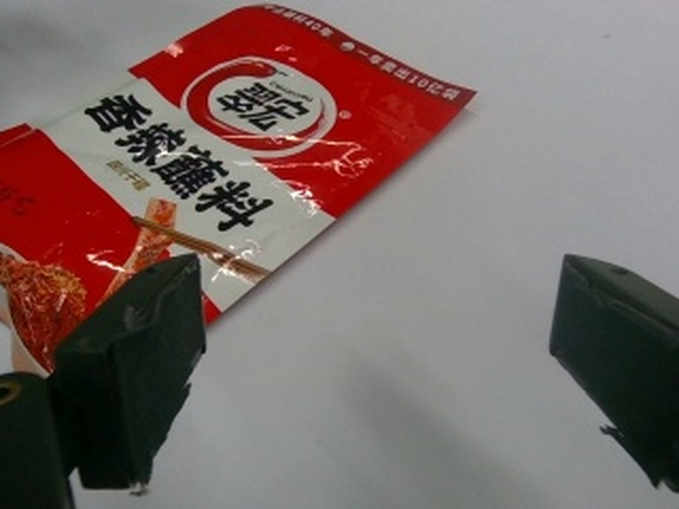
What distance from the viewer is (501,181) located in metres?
0.21

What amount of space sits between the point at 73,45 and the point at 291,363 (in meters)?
0.24

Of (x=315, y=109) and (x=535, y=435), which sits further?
(x=315, y=109)

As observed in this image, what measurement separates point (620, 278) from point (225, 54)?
23.8 centimetres

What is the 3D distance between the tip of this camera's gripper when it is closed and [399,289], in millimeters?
66

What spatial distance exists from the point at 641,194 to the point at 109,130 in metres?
0.24

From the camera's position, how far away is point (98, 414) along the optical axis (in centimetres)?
6.5

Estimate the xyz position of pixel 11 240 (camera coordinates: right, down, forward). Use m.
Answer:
(-0.121, -0.005, 0.169)

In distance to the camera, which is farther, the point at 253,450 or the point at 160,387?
the point at 253,450

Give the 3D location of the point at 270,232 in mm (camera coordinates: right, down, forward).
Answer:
(-27, -9, 181)

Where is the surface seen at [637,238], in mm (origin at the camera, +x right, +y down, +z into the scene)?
(122, -7, 188)

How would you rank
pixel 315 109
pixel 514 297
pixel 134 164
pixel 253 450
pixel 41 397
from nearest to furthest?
pixel 41 397 < pixel 253 450 < pixel 514 297 < pixel 134 164 < pixel 315 109

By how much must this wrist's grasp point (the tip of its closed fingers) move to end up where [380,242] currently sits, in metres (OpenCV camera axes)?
(0.008, -0.011, 0.076)

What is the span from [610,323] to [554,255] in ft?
0.38

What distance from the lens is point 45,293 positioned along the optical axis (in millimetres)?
156

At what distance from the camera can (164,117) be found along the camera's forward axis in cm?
22.4

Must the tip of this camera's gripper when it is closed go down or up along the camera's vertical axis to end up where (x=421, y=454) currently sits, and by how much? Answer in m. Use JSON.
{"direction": "down", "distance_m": 0.056}

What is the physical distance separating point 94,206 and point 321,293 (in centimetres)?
9.5

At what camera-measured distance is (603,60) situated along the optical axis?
0.842 ft

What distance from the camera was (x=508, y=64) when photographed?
0.25 m

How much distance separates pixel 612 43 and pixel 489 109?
0.10 metres

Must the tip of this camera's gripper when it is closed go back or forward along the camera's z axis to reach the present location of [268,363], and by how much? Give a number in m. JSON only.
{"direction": "forward", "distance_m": 0.048}

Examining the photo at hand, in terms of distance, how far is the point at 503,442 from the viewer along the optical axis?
146mm

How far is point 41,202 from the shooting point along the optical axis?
17.9cm

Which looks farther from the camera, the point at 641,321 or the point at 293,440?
the point at 293,440

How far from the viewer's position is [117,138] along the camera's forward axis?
211 mm

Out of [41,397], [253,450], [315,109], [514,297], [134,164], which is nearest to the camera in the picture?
[41,397]
